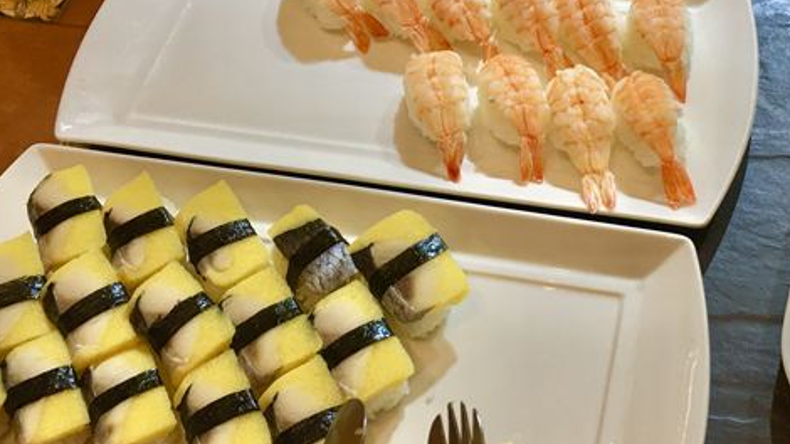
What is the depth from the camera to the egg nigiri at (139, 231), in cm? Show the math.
Edges: (115, 191), (160, 270)
Real size across the view ≈ 4.7 cm
Size in pixels = √((160 - 115)² + (270 - 191)²) = 91 px
Focal length ≈ 1130 px
Depth = focal length · real size / size in pixels = 1130 · 4.7 / 91 = 58.4 cm
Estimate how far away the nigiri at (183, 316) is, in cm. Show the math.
Edges: (148, 278), (207, 362)
Real size across the view ≈ 5.1 cm
Size in pixels = √((207 - 148)² + (362 - 278)²) = 103 px
Depth = focal length · real size / size in pixels = 1130 · 5.1 / 103 = 56.0 cm
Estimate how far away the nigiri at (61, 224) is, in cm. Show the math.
Edges: (51, 172), (79, 256)
Real size across the view ≈ 4.8 cm
Size in pixels = √((79 - 51)² + (256 - 172)²) = 89 px
Depth = focal length · real size / size in pixels = 1130 · 4.8 / 89 = 60.9 cm
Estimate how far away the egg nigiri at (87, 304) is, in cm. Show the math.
Edges: (67, 261), (114, 354)
Real size across the view ≈ 5.2 cm
Size in pixels = √((114 - 67)² + (354 - 261)²) = 104 px
Depth = focal length · real size / size in pixels = 1130 · 5.2 / 104 = 56.5 cm
